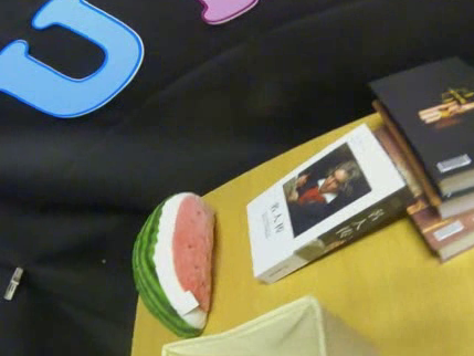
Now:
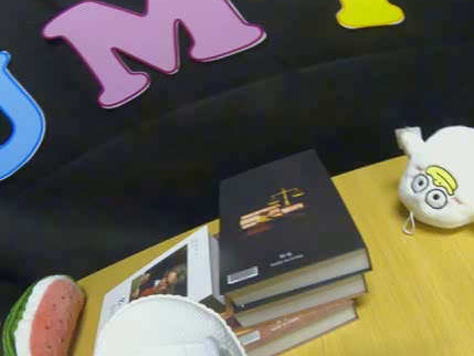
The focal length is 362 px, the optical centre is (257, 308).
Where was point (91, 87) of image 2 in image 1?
[191, 6]
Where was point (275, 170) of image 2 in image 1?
[427, 73]
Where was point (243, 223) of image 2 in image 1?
[425, 118]
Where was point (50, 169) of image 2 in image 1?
[152, 91]
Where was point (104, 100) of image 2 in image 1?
[209, 16]
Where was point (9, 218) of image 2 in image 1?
[111, 147]
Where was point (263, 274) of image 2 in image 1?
out of view
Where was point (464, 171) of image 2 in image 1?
out of view
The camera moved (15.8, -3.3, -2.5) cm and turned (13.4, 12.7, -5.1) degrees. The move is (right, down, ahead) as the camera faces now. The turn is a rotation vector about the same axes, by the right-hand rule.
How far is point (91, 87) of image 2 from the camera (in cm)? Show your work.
In image 1: (191, 6)
Lens distortion: too large to triangulate
Depth ~ 54.1 cm
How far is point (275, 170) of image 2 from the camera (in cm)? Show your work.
In image 1: (427, 73)
Lens distortion: too large to triangulate
Depth ~ 55.3 cm
